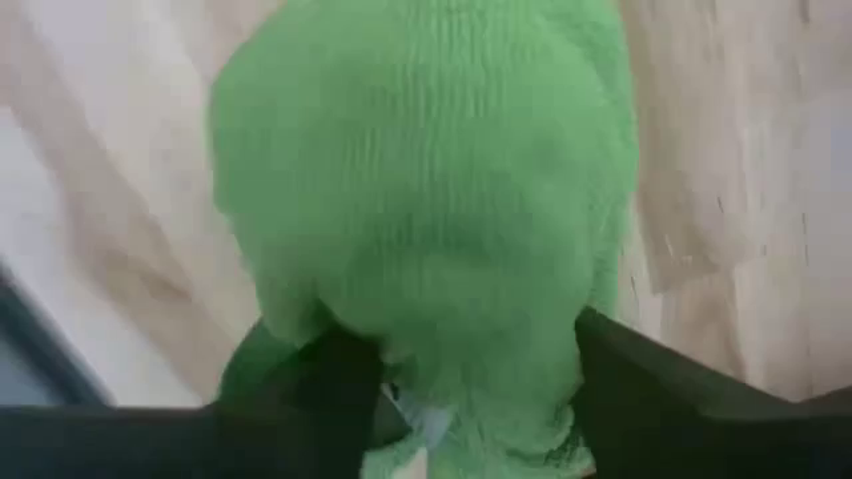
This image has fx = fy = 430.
<question>Is the fingertip distance to the bright green microfiber cloth at (426, 200) shorter than 19 millimeters?</question>
<answer>nope</answer>
